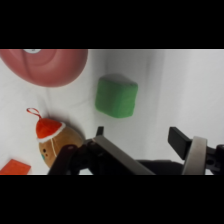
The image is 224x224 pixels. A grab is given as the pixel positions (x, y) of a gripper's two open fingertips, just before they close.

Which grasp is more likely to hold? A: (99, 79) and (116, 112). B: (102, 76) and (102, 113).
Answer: B

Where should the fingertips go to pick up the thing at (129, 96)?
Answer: [[104, 114], [112, 77]]

